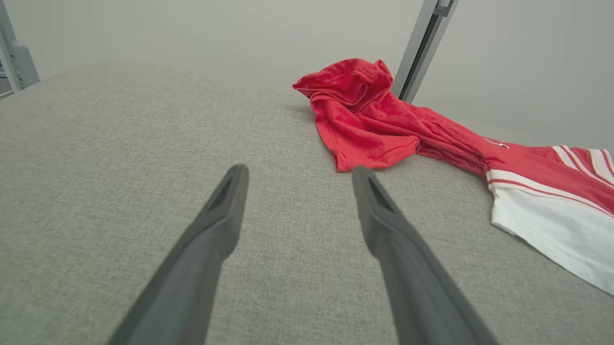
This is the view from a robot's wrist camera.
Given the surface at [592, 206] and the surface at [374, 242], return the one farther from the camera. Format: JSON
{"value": "surface at [592, 206]"}

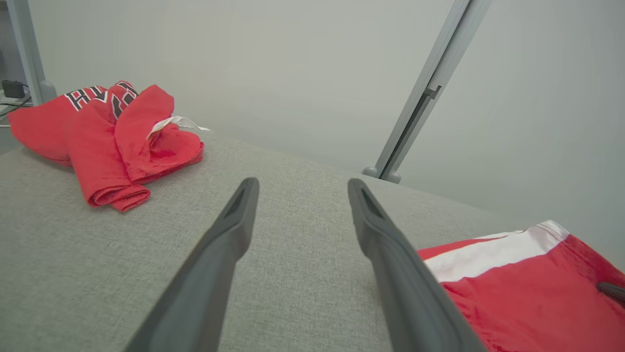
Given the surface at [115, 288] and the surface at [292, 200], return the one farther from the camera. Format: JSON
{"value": "surface at [292, 200]"}

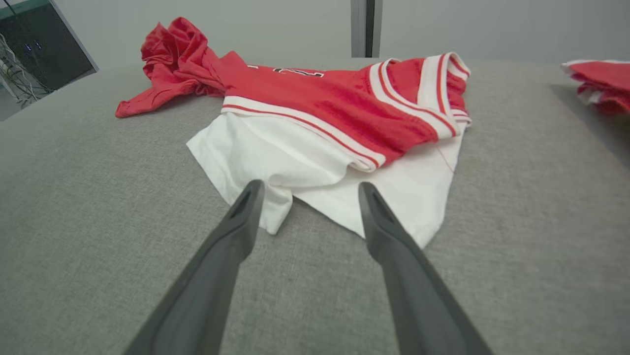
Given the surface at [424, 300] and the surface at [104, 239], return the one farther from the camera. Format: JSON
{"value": "surface at [104, 239]"}

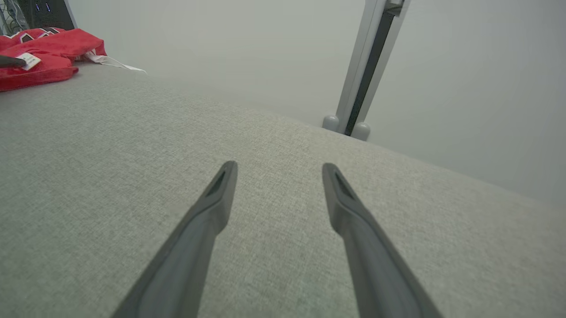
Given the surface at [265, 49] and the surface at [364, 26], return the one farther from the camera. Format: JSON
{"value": "surface at [265, 49]"}

